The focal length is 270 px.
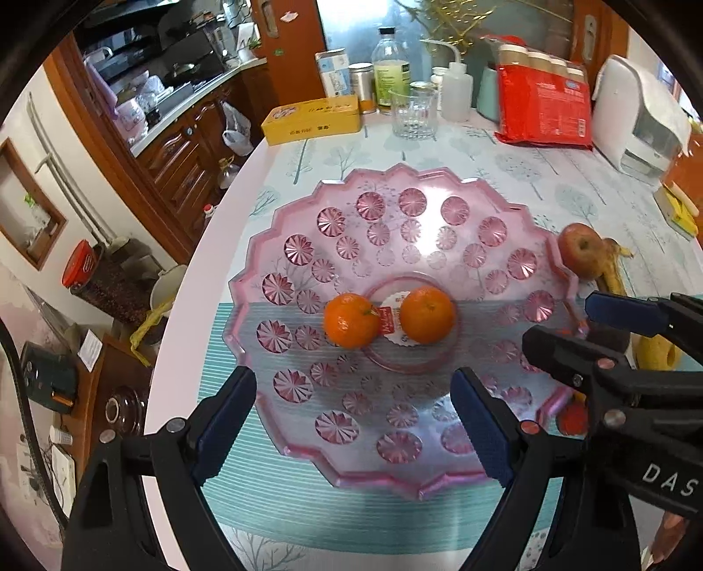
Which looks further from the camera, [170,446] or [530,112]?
[530,112]

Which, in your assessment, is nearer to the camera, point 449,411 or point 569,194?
point 449,411

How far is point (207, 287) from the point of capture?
293 millimetres

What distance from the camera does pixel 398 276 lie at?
0.262 meters

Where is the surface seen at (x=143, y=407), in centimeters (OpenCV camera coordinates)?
(-78.5, 41.6, 73.9)

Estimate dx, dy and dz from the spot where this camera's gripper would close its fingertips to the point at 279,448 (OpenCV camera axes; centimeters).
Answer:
(-4.0, 5.1, 0.3)

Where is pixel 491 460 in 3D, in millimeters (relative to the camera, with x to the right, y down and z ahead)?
(46, 53, 68)

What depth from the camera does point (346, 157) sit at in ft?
1.267

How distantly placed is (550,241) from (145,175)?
3.965 ft

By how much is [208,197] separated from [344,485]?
154.3cm

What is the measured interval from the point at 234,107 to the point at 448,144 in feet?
5.540

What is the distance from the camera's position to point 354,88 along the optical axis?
43.0 cm

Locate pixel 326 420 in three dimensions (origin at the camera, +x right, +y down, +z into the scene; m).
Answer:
(-0.016, 0.081, 0.166)

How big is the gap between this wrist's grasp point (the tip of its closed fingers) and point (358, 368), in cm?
9.0

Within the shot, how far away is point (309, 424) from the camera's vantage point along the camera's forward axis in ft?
0.518

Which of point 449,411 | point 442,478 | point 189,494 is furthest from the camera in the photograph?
point 449,411

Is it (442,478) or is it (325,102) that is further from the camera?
(325,102)

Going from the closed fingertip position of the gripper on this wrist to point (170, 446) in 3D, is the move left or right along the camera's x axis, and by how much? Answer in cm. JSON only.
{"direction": "left", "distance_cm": 5.2}

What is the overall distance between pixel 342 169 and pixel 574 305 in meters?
0.344

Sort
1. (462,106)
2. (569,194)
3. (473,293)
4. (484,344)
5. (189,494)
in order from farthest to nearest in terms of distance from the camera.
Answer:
1. (462,106)
2. (569,194)
3. (473,293)
4. (484,344)
5. (189,494)

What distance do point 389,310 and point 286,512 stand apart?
0.667ft

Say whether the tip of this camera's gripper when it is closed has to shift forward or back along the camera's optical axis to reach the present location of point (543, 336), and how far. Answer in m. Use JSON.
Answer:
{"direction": "back", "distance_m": 0.039}

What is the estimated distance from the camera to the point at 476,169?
34.2cm

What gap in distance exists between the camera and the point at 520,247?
0.681ft

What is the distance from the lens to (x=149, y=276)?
1.064 meters

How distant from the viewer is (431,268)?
0.844ft

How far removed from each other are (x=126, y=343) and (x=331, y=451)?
4.042 feet
